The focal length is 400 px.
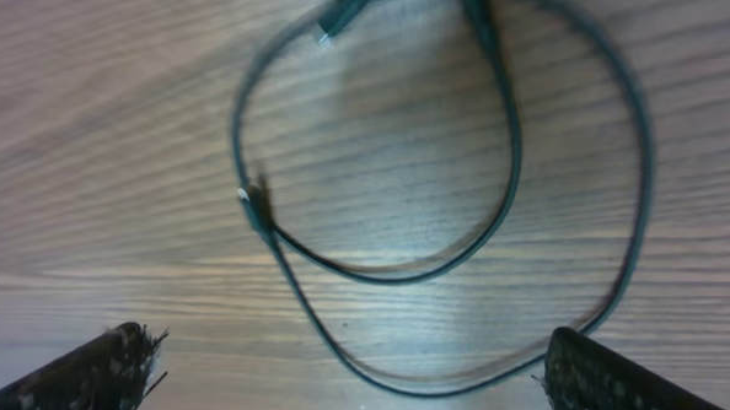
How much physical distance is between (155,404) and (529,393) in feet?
1.031

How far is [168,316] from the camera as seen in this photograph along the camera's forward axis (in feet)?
0.943

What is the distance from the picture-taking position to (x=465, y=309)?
0.230 meters

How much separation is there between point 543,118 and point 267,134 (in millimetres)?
128

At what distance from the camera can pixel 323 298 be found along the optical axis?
247mm

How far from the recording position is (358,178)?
0.202 metres

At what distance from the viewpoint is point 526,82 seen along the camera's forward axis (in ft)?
0.540

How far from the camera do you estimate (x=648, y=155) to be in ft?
0.557

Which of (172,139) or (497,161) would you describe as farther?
(172,139)

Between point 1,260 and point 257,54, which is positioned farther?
point 1,260

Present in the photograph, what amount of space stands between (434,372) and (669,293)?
13.7 cm

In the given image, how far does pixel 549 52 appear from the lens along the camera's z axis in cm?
15.8

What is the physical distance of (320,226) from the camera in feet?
0.723

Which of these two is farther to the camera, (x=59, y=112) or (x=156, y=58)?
(x=59, y=112)

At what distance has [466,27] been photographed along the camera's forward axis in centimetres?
15.9

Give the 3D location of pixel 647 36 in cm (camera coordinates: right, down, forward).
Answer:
(10.5, -6.3, 14.9)

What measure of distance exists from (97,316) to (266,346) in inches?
5.57

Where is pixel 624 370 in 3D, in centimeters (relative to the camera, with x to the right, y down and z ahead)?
(4.6, 2.9, 7.2)

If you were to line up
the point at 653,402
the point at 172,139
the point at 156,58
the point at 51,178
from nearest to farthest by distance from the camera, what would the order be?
1. the point at 653,402
2. the point at 156,58
3. the point at 172,139
4. the point at 51,178

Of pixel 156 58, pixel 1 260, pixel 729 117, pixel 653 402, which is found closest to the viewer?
pixel 653 402

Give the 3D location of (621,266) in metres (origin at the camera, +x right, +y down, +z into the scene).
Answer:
(0.125, 0.030, 0.198)

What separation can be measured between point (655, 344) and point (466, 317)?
9.8 centimetres

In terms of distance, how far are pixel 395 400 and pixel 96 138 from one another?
0.255 metres
